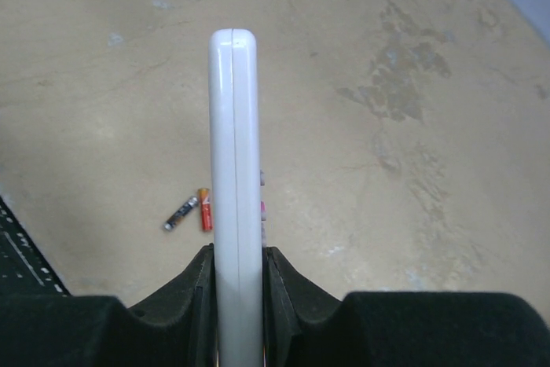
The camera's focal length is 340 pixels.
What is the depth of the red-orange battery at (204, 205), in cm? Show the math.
Actual size ≈ 4.4 cm
Opposite edges: (203, 188), (207, 231)
Size in the image = sqrt((207 - 203)^2 + (231 - 188)^2) = 43 px
Depth = focal length * actual size / size in the image = 340 * 4.4 / 43 = 34.8 cm
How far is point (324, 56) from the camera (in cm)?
42.1
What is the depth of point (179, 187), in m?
0.352
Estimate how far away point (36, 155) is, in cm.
33.1
